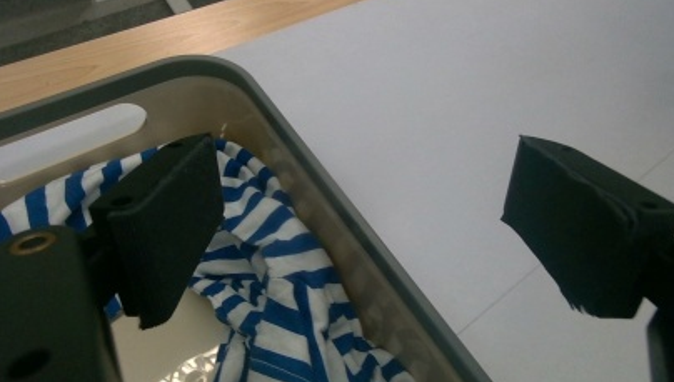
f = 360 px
Q1. Distance, point (384, 279) to point (399, 356)? (in cm) No need to be exact. Just the number.
A1. 5

Q2. Estimate the distance from the camera to point (633, 327). (in cm) No need to be exact. Just the number.
A2. 22

Q3. Could you tell me how far apart point (561, 372) and point (633, 327) really are? (in cm) No need to be exact. Just the number.
A3. 6

Q4. Give me the range from the camera to point (623, 17). (in cm) No need to be exact. Just the number.
A4. 40

